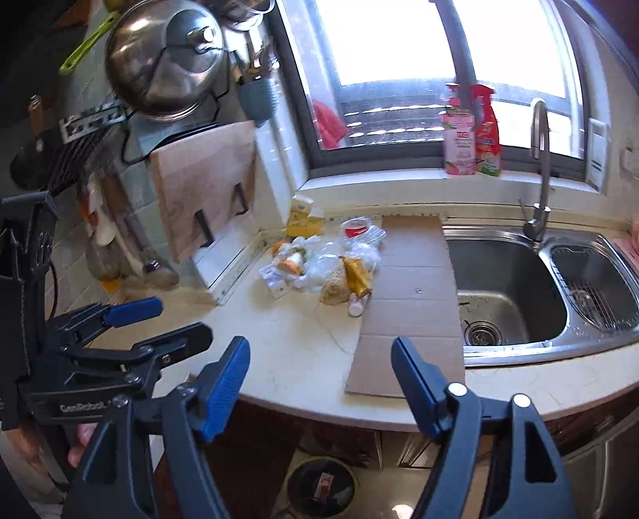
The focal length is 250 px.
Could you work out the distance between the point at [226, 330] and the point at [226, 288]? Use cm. 13.5 centimeters
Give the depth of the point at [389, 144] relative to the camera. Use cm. 68.4 centimeters
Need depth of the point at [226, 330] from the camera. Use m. 0.465 meters
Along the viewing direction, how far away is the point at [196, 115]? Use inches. 16.8 inches
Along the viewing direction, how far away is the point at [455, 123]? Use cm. 48.0 centimeters
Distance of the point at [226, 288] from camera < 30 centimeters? Nope
